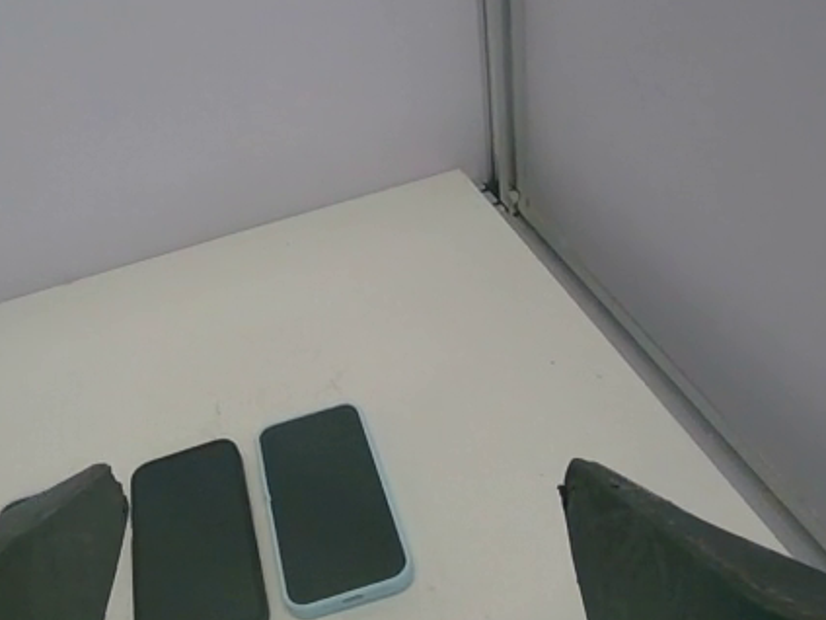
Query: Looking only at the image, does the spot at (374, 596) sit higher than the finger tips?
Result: no
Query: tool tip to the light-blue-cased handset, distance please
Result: 279 millimeters
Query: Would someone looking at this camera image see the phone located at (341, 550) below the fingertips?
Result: yes
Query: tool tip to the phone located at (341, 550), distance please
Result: 291 millimeters
